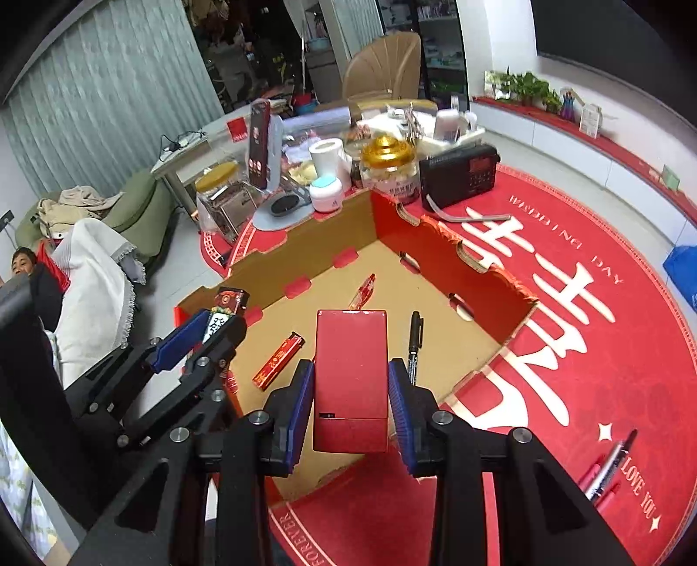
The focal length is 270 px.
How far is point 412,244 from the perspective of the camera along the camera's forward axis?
0.312 metres

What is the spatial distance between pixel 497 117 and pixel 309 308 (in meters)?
1.892

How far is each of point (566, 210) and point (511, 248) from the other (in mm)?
194

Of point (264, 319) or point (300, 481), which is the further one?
point (264, 319)

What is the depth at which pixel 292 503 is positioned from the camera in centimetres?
20.0

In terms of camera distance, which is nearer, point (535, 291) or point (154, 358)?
point (154, 358)

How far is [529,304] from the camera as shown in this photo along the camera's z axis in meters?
0.187

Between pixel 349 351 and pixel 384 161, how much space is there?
356 millimetres

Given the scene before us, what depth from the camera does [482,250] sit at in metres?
0.341

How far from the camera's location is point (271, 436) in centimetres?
7.2

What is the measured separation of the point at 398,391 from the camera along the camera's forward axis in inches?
3.69

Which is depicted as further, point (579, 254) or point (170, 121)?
point (170, 121)

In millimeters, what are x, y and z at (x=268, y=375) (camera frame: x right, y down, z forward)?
(-92, 86, 279)

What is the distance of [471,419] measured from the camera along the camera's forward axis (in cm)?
21.8

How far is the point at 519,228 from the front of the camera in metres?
0.352

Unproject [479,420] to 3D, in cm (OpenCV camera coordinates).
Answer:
(12.3, 11.7, 21.6)

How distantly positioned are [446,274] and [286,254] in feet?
0.628

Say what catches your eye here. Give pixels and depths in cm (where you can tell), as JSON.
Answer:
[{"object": "red box", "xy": [350, 370], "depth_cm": 11.9}, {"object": "cardboard box", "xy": [458, 261], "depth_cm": 25.1}, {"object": "pens", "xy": [611, 470]}, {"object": "cardboard tray", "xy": [304, 235], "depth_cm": 32.0}]
